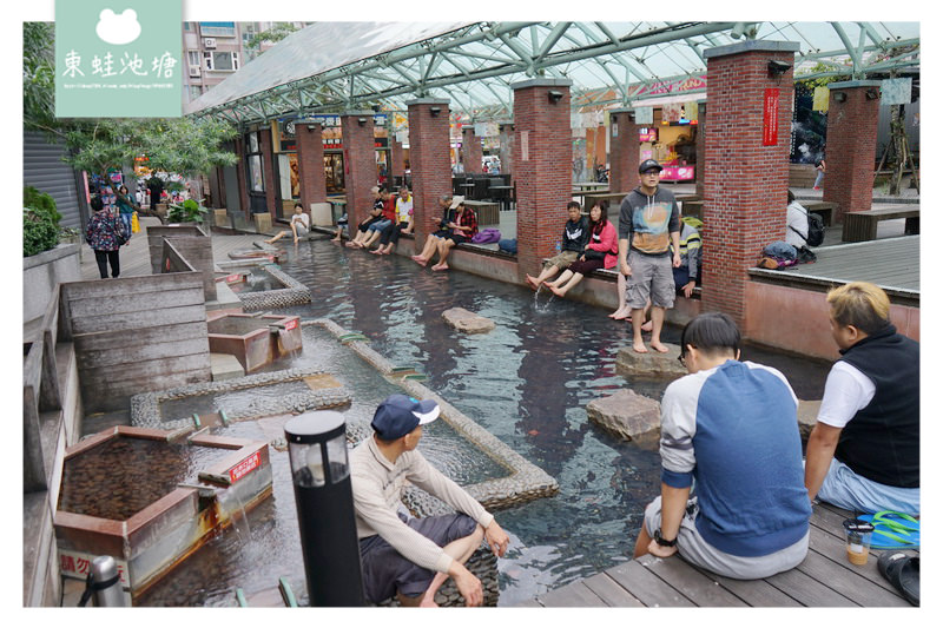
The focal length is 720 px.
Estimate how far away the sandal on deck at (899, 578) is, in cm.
308.4
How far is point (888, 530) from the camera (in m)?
3.391
